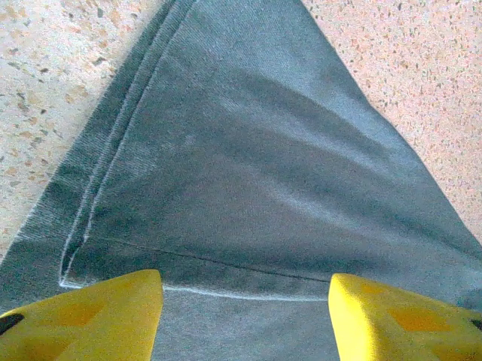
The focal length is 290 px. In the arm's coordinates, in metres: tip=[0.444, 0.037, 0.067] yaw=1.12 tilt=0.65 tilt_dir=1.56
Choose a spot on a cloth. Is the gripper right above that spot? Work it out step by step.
Cloth: at (235, 167)
Going straight down, the gripper lands at: (180, 233)
Offset right in the image ≈ 0.029 m
Offset up in the image ≈ 0.029 m
Image right, in the arm's axes = (cos(yaw), sin(yaw)) = (cos(1.12), sin(1.12)) = (0.436, 0.900)
Image up, in the arm's axes = (-sin(yaw), cos(yaw)) = (-0.900, 0.436)
Move = offset right × image right + offset up × image up = 0.029 × (0.436, 0.900) + 0.029 × (-0.900, 0.436) = (-0.013, 0.039) m
Goal = tip + move = (0.444, 0.037) + (-0.013, 0.039) = (0.431, 0.076) m
Length of the move = √((-0.013)² + 0.039²) = 0.041 m
Lined up (within 0.02 m)? 0.041 ≥ 0.02, so no
